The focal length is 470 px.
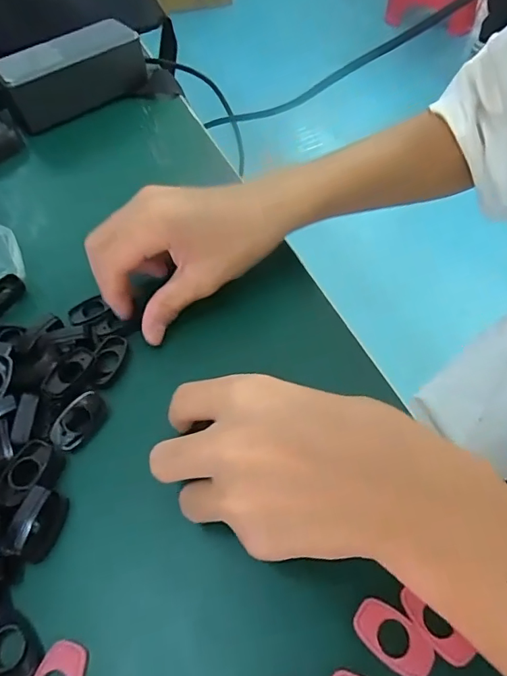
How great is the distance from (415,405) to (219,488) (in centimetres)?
22.5

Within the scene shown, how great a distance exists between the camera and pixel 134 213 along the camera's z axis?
25.2 centimetres

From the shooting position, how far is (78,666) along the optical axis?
0.658 feet

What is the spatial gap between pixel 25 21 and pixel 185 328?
534mm

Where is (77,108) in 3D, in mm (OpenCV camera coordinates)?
(-169, -222, 441)

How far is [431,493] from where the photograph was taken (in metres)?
0.164

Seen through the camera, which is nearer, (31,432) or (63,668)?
(63,668)

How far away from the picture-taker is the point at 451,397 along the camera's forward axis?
0.352m

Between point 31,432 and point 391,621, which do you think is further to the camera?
point 31,432

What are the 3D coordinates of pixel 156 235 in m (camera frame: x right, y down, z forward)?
(-0.053, -0.057, 0.254)

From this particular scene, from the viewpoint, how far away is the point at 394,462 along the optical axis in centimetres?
17.0

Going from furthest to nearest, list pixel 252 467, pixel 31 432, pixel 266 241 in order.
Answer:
pixel 266 241
pixel 31 432
pixel 252 467

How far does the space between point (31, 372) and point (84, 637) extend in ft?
0.426

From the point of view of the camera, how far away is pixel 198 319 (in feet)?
0.951

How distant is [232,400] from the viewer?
7.44 inches

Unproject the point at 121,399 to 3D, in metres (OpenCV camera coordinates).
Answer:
(-0.075, 0.033, 0.270)

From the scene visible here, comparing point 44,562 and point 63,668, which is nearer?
point 63,668

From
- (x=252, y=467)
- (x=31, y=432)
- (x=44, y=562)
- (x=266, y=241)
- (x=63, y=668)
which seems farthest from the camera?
(x=266, y=241)

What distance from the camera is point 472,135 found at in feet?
1.050

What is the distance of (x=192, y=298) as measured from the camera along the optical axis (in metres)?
0.278

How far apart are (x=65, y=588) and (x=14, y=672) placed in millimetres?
32

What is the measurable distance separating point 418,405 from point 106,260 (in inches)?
9.85

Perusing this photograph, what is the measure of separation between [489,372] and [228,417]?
9.42 inches
